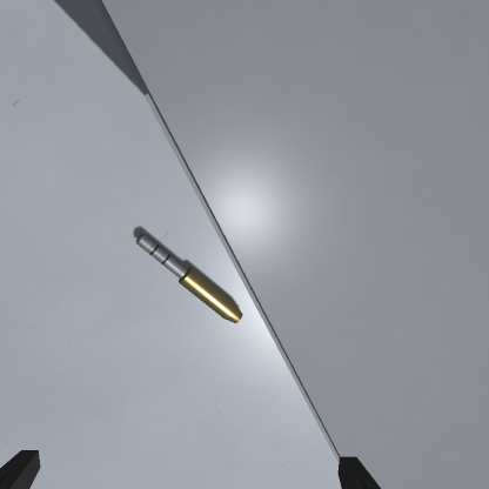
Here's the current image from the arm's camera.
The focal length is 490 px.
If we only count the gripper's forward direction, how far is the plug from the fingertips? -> 14.7 centimetres
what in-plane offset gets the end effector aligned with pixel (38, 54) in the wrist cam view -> left by 7.8 centimetres, up by 9.9 centimetres
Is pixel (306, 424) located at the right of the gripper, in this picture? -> yes
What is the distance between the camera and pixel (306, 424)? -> 30.0 centimetres
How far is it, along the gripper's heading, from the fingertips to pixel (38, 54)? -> 14.4 centimetres
